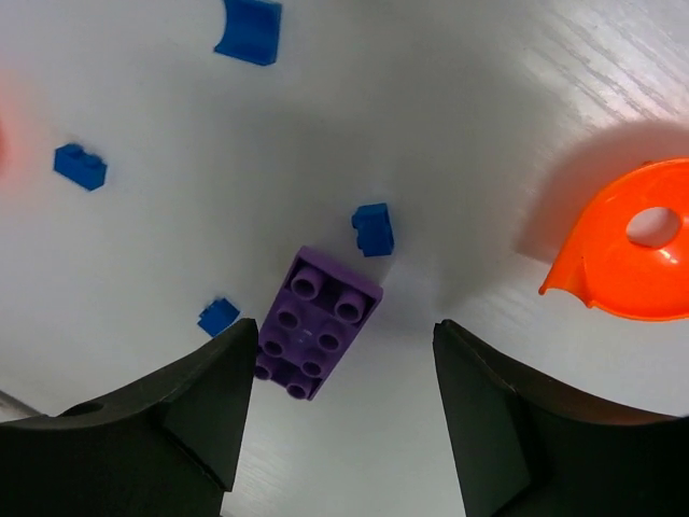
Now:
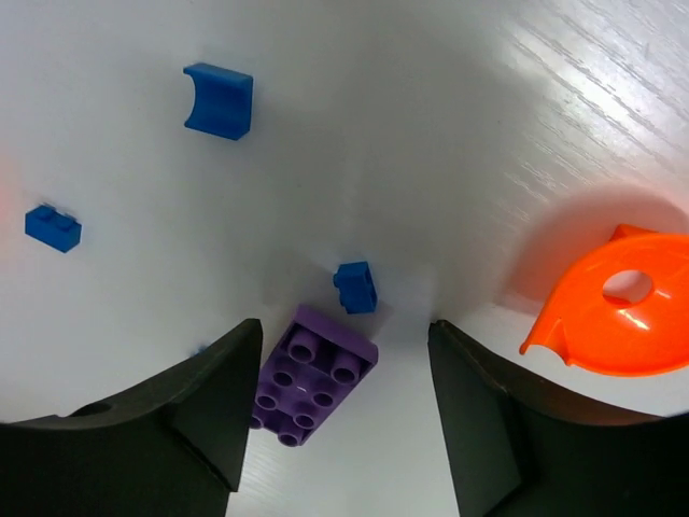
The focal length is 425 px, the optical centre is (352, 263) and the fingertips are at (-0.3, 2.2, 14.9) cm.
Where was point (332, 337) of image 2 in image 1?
[338, 274]
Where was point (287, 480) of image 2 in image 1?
[296, 449]
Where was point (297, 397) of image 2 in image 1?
[303, 344]
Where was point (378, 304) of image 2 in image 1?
[395, 250]
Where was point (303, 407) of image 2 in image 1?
[309, 353]
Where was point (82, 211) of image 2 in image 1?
[108, 149]
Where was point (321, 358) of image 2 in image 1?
[324, 295]
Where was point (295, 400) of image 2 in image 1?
[301, 347]
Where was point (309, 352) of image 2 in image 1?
[312, 288]
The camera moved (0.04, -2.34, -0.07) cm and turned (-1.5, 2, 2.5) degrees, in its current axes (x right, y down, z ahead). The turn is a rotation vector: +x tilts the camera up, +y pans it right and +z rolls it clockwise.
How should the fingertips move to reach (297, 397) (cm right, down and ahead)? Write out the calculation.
Same point in image 1: (303, 344)
Lens distortion: small
Corrected for the turn = (303, 344) rotated by (1.5, -2, -2.5) degrees = (292, 335)
Parallax in y = 335 − 397 = -62 px
Pixels from centre = 335 − 263 = 72 px
Depth = (focal length × move down − pixels from centre × move ahead) / parallax = (425 × (-2.34) − 72 × (-0.07)) / (-62) = (-994.5 − (-5.04)) / (-62) = -989.46 / (-62) = 16.0 cm
Right of the camera = (x − centre x) × depth / focal length = (297 − 352) × 16.0 / 425 = -2.1 cm
Down from the camera = (y − centre y) × depth / focal length = (397 − 263) × 16.0 / 425 = 5.0 cm
Offset = (right, down, depth) − fingertips = (-2.1, 5.0, 16.0) − (-0.3, 2.2, 14.9) = (-1.8, 2.8, 1.1) cm
Between the fingers? no
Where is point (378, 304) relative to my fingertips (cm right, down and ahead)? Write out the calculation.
Same point in image 1: (395, 250)
Lens distortion: small
Corrected for the turn = (395, 250) rotated by (1.5, -2, -2.5) degrees = (379, 237)
Parallax in y = 237 − 304 = -67 px
Pixels from centre = 237 − 263 = -26 px
Depth = (focal length × move down − pixels from centre × move ahead) / parallax = (425 × (-2.34) − (-26) × (-0.07)) / (-67) = (-994.5 − 1.82) / (-67) = -996.32 / (-67) = 14.9 cm
Right of the camera = (x − centre x) × depth / focal length = (378 − 352) × 14.9 / 425 = 0.9 cm
Down from the camera = (y − centre y) × depth / focal length = (304 − 263) × 14.9 / 425 = 1.4 cm
Offset = (right, down, depth) − fingertips = (0.9, 1.4, 14.9) − (-0.3, 2.2, 14.9) = (1.2, -0.8, 0.0) cm
Between the fingers? maybe
